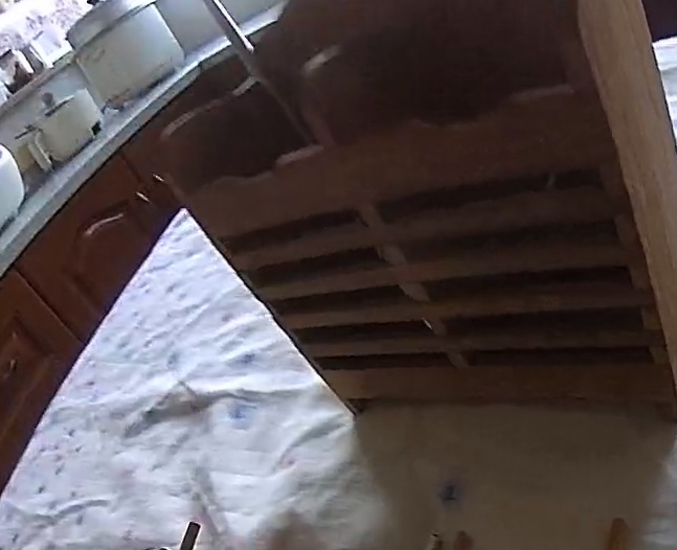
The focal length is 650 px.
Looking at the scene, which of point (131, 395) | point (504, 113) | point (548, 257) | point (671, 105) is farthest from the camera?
point (131, 395)

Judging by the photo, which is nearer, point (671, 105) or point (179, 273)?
point (671, 105)

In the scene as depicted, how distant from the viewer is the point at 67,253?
46.66 inches

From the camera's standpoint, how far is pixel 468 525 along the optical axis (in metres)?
0.192

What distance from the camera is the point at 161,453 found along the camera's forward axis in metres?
0.328

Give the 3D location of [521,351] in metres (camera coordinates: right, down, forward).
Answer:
(0.059, 0.024, 0.200)

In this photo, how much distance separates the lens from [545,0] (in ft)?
0.570

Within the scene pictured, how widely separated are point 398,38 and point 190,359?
0.256m

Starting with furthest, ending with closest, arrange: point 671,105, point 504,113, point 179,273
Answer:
point 179,273
point 671,105
point 504,113

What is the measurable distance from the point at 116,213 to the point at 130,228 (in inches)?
1.80

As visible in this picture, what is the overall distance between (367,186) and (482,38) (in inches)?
2.42

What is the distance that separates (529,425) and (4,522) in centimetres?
37.7

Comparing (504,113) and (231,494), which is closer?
(504,113)

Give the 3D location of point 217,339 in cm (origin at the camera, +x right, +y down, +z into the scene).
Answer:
(-7.4, 3.6, 38.9)

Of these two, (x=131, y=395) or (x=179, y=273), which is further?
(x=179, y=273)

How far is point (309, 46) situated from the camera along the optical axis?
0.227 m

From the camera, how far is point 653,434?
0.181 m

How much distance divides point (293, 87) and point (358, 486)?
0.152 meters

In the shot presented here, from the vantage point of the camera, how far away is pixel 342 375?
0.256m

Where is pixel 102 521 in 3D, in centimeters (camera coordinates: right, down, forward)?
(-13.4, 12.2, 31.5)

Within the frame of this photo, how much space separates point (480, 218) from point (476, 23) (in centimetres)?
6.8

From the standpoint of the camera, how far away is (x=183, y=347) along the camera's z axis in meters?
0.408

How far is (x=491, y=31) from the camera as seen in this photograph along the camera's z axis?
0.188 m
